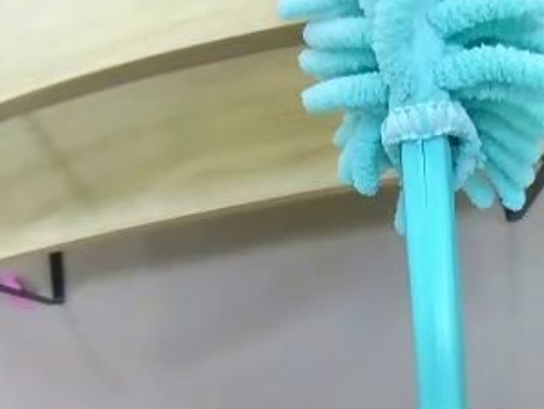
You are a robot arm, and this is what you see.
Q1. How far apart, point to point, are pixel (159, 269) and pixel (172, 64)?
[A] 61.0 centimeters [B] 35.6 centimeters
A1. B

Q2. Need depth of pixel (455, 123) from the camera.
[A] 22.2 centimeters [B] 12.3 centimeters [C] 40.0 centimeters
A2. B

Q3. what is the distance from camera to pixel (249, 285) minus the distance to the teal duster at (426, 20)
[A] 61.2 centimeters [B] 19.6 centimeters [C] 28.7 centimeters [D] 41.9 centimeters
A3. D

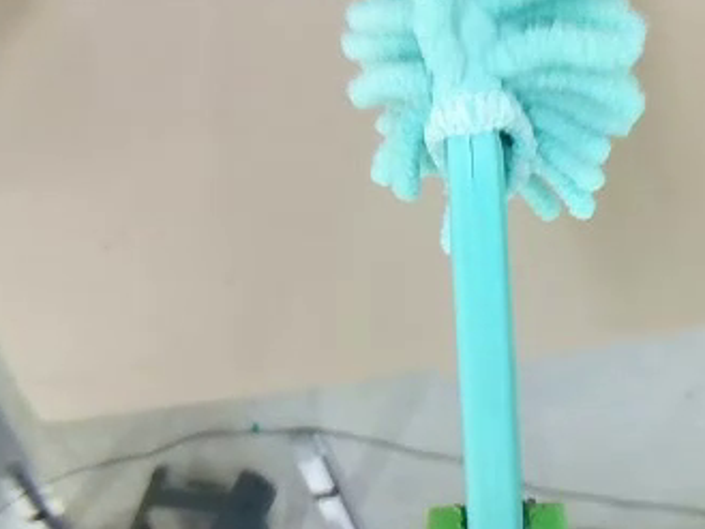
Q4. How far apart, point to point, are pixel (693, 11) and pixel (388, 296)?
[A] 24.6 centimeters [B] 13.2 centimeters [C] 7.1 centimeters [D] 3.8 centimeters
A4. A

Q5. Need depth of pixel (431, 144) from the camera.
[A] 21.4 centimeters [B] 12.8 centimeters
A5. B

Q6. what is the distance from camera to pixel (61, 459) minus the distance to pixel (693, 11)
[A] 108.4 centimeters [B] 158.3 centimeters [C] 74.2 centimeters
A6. B

